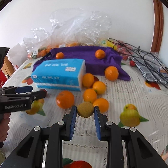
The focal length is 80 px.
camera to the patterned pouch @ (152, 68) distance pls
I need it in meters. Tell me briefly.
Depth: 0.253 m.
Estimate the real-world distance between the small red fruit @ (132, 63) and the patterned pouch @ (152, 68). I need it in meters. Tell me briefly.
0.105 m
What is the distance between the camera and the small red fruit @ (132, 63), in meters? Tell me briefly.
Close to 0.289 m.
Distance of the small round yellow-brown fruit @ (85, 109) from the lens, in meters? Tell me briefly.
It's 0.108 m away.
